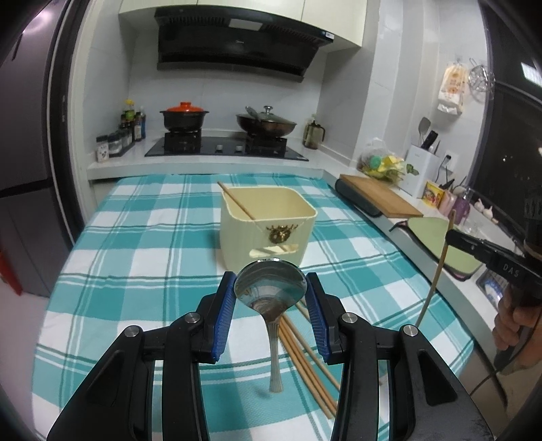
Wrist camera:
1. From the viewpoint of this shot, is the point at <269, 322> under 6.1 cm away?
no
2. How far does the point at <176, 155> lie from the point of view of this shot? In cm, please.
approximately 76 cm
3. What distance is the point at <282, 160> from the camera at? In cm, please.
approximately 89 cm
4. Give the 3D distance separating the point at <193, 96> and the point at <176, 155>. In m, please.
approximately 0.56 m
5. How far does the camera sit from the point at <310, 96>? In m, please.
approximately 1.22 m
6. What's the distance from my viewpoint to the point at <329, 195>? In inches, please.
approximately 32 in
